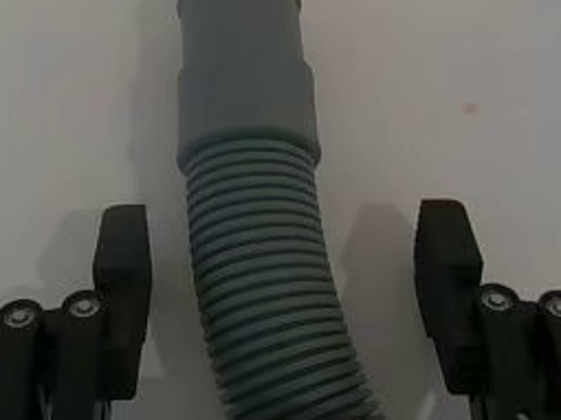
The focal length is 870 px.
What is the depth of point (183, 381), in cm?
18.5
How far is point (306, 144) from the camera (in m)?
0.171
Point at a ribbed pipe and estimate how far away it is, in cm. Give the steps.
Pixel: (256, 249)
Opposite edges: (188, 212), (318, 187)
Span in pixels = sqrt((318 - 188)**2 + (212 - 187)**2) = 132 px
Actual span ~ 2.5 cm
Distance from the camera = focal length * actual span / span in pixels = 870 * 2.5 / 132 = 16.5 cm
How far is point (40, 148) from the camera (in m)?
0.211
